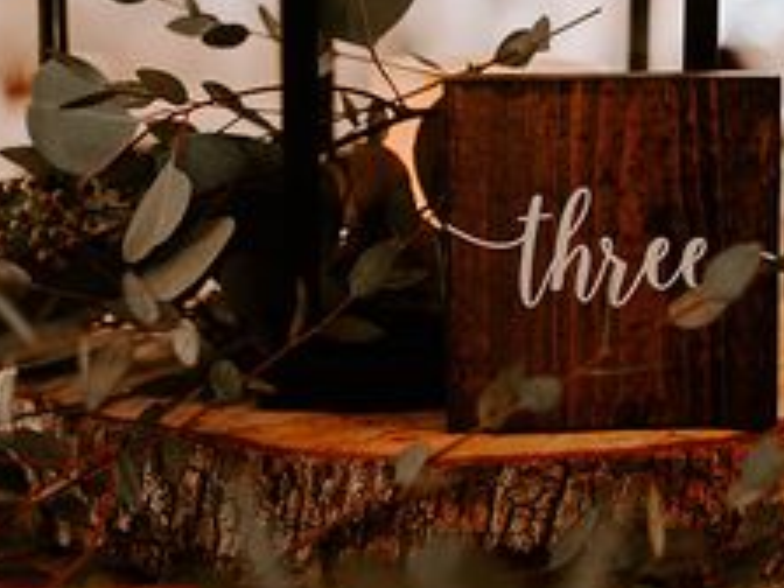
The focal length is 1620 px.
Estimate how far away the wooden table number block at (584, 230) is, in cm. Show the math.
Opposite edges: (605, 74), (605, 432)
Real span ≈ 12.2 cm
Apparent span = 432 - 74 = 358 px
Depth = focal length × real span / apparent span = 1620 × 12.2 / 358 = 55.2 cm
